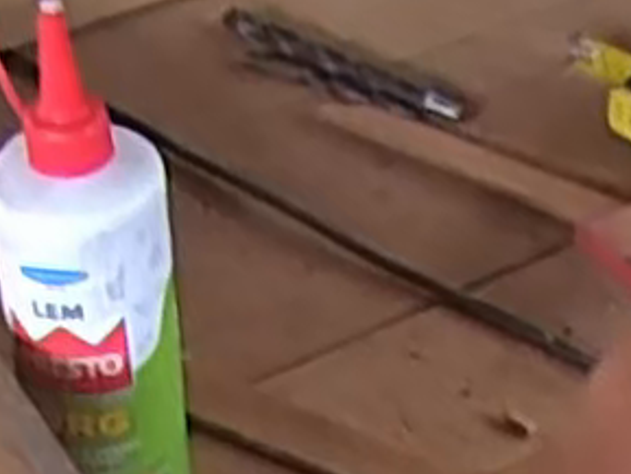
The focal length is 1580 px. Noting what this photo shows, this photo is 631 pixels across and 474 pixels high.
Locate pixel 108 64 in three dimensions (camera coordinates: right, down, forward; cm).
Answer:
(-12.2, -10.2, 92.3)

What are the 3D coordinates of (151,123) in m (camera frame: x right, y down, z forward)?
(-0.094, -0.065, 0.903)

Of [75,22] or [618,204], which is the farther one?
[75,22]

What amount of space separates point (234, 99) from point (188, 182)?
8.8 centimetres

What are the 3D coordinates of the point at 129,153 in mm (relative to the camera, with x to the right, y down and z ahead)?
(-68, -31, 578)

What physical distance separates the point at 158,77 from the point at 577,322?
0.293 metres

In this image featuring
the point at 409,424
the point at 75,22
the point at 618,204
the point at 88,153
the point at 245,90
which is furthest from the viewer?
the point at 75,22

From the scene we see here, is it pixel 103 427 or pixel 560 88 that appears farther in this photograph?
pixel 560 88

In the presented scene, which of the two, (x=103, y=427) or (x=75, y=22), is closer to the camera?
(x=103, y=427)

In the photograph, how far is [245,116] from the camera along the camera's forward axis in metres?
0.910

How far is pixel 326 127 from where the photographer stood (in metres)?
0.899

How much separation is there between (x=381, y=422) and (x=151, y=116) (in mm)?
270

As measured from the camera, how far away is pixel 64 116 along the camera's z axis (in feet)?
1.794

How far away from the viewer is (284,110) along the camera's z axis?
2.998 feet

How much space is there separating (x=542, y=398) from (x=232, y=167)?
9.34 inches

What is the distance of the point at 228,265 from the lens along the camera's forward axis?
2.645 ft

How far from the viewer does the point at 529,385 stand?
2.419ft

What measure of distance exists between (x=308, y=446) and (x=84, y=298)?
173 mm

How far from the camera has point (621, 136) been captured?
0.879 meters

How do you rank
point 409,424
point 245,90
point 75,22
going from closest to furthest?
point 409,424
point 245,90
point 75,22

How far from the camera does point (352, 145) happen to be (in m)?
0.889

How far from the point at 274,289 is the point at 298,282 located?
0.044 feet

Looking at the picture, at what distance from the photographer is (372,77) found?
0.940 m
